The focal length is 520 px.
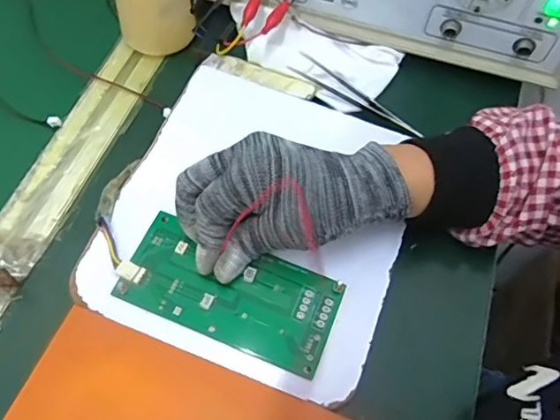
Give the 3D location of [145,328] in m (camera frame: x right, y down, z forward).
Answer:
(-0.082, 0.072, 0.317)

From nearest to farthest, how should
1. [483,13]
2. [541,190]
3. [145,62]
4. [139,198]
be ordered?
1. [541,190]
2. [139,198]
3. [483,13]
4. [145,62]

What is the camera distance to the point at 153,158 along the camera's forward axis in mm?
379

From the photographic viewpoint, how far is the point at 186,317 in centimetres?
32.1

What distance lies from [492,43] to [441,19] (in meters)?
0.046

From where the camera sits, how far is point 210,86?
1.351ft

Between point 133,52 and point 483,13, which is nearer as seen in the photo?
point 483,13

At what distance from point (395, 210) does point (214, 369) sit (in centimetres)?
14.4

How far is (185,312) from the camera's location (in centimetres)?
32.3

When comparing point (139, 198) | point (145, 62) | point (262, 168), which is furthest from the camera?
point (145, 62)

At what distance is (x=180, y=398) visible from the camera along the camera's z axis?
298 millimetres

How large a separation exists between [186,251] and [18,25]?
12.19 inches

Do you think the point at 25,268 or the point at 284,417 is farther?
the point at 25,268

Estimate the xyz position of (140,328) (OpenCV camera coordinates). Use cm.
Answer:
(-8.5, 7.2, 31.7)

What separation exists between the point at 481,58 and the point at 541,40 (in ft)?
0.146

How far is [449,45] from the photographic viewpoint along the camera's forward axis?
430 millimetres

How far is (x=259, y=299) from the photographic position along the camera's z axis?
0.329 m

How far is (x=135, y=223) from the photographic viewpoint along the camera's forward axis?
349mm

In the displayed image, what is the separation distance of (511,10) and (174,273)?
31.2cm

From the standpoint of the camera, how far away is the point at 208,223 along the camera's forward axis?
303 millimetres

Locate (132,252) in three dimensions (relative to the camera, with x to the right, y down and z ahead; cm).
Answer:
(-9.5, 2.8, 33.7)

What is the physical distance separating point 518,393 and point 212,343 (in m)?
0.175

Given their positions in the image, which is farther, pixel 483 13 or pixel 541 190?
pixel 483 13
